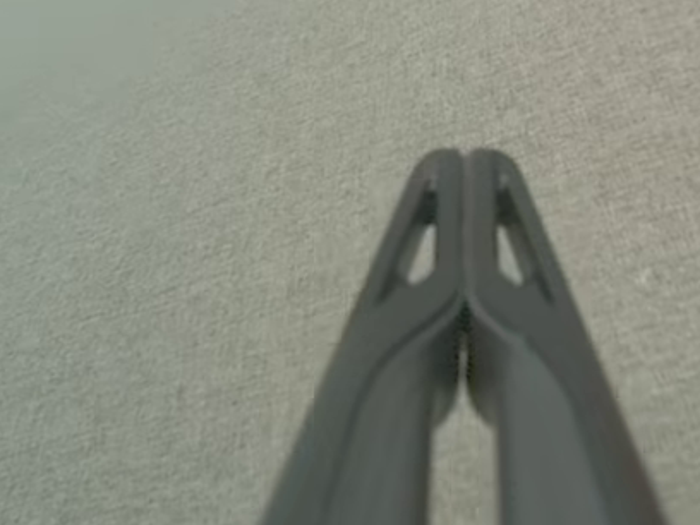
The estimated depth of the surface at (x=54, y=247) from the camera is thirty-one centimetres.
The estimated depth of the surface at (x=199, y=313) from the camera is twenty-five centimetres.
The estimated depth of the surface at (x=158, y=278) from the camera is twenty-six centimetres.
The estimated depth of the surface at (x=225, y=110) from the camera is thirty-one centimetres.
The estimated depth of the surface at (x=141, y=193) from the camera is thirty centimetres.
The estimated depth of the surface at (x=174, y=506) from the camera is twenty-one centimetres.
